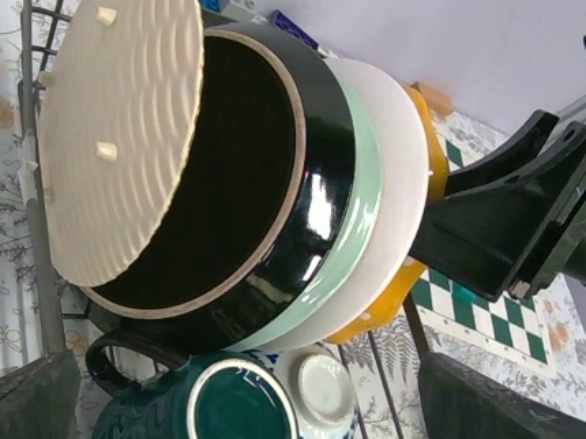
tool tip to the mug at (196, 436) along axis (centimeters): 4.4
the mug at (196, 436) L/R: left
